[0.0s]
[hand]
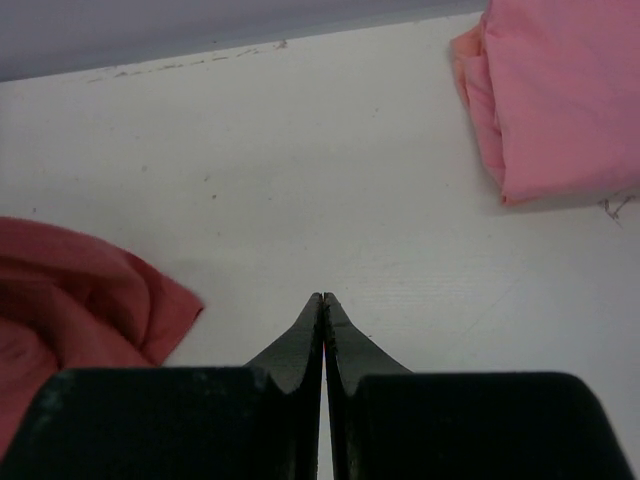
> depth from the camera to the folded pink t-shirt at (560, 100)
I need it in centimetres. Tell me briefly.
Somewhere near 36.3 centimeters.
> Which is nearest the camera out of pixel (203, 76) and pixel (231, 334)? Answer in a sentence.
Pixel (231, 334) is nearer.
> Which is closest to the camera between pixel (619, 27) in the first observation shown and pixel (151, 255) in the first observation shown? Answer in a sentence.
Pretty sure it's pixel (619, 27) in the first observation shown.
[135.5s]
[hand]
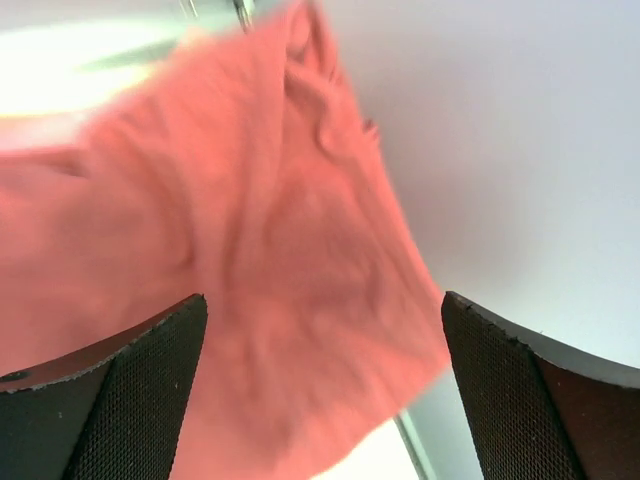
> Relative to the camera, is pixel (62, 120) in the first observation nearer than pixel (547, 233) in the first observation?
No.
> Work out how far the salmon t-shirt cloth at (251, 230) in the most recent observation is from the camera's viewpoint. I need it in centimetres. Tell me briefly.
Approximately 21.2 centimeters.
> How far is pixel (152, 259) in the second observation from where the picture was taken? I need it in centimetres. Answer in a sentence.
I'd say 19.1 centimeters.
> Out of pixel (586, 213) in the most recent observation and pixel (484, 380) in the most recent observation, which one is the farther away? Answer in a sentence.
The farther one is pixel (586, 213) in the most recent observation.
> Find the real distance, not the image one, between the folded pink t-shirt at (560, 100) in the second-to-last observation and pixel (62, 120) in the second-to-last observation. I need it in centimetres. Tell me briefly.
Around 61.5 centimeters, point to point.
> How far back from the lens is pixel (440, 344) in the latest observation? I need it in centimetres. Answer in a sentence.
It's 24.3 centimeters away.
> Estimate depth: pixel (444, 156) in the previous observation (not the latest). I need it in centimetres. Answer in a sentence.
I'd estimate 43.8 centimeters.
